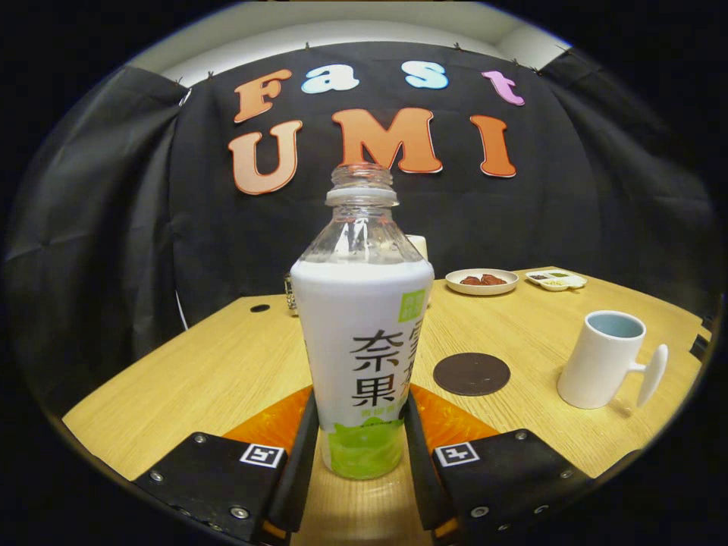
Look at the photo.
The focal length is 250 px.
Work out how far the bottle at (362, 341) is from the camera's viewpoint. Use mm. roughly 88 mm
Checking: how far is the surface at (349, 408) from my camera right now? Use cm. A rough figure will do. roughly 10 cm
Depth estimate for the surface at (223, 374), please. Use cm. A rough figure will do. roughly 29 cm
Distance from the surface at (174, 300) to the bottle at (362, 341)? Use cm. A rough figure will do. roughly 93 cm
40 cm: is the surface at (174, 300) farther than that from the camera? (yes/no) yes
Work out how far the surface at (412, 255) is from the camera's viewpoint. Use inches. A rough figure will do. roughly 4 in
